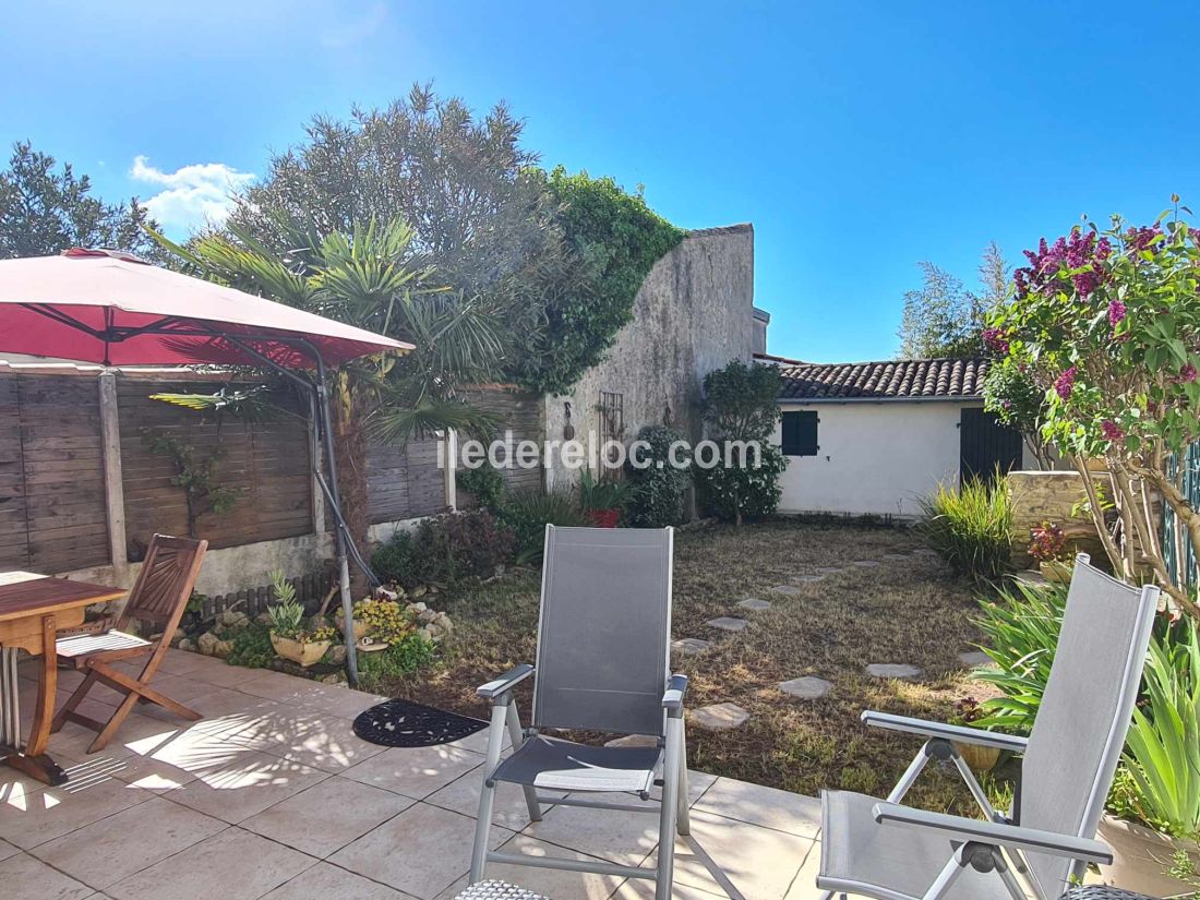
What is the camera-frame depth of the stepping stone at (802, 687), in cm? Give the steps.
Opposite edges: (778, 685), (832, 687)
Physical size parallel to the image plane ≈ 39.4 cm
Apparent size = sqrt((832 - 778)^2 + (687 - 685)^2) = 54 px
Focal length ≈ 690 px
Depth = focal length * physical size / apparent size = 690 * 39.4 / 54 = 503.4 cm
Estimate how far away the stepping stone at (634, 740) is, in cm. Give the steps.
Opposite edges: (605, 742), (657, 742)
Physical size parallel to the image plane ≈ 32.0 cm
Apparent size = 657 - 605 = 52 px
Depth = focal length * physical size / apparent size = 690 * 32.0 / 52 = 424.6 cm
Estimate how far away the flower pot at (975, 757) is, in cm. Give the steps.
Opposite edges: (954, 748), (1000, 754)
Physical size parallel to the image plane ≈ 24.5 cm
Apparent size = sqrt((1000 - 954)^2 + (754 - 748)^2) = 46 px
Depth = focal length * physical size / apparent size = 690 * 24.5 / 46 = 367.5 cm
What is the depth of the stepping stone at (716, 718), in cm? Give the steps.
Opposite edges: (691, 721), (748, 713)
Physical size parallel to the image plane ≈ 37.5 cm
Apparent size = sqrt((748 - 691)^2 + (721 - 713)^2) = 58 px
Depth = focal length * physical size / apparent size = 690 * 37.5 / 58 = 446.1 cm
